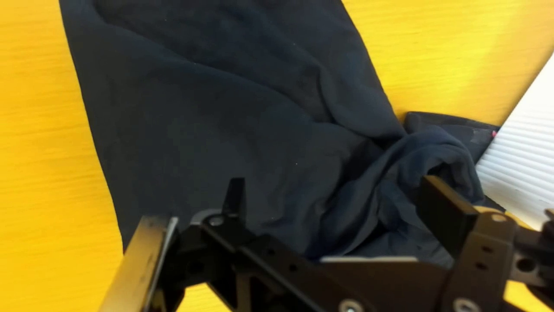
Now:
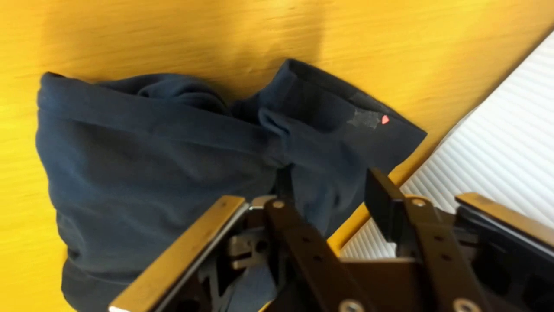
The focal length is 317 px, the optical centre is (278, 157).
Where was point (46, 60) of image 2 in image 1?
out of view
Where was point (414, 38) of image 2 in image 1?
out of view
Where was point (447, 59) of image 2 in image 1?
out of view
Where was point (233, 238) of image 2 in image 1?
on the gripper
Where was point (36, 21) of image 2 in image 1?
out of view
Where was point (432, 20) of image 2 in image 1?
out of view
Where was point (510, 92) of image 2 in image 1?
out of view
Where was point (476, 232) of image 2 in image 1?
on the gripper
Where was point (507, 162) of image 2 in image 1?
out of view
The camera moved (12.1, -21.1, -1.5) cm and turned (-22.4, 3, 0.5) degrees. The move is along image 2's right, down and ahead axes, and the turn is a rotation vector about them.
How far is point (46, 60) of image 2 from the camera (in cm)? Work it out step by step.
Same point in image 1: out of view, so can't triangulate
Estimated depth ~ 18.6 cm
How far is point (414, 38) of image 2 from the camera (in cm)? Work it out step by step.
Same point in image 1: out of view, so can't triangulate
Estimated depth ~ 21.8 cm
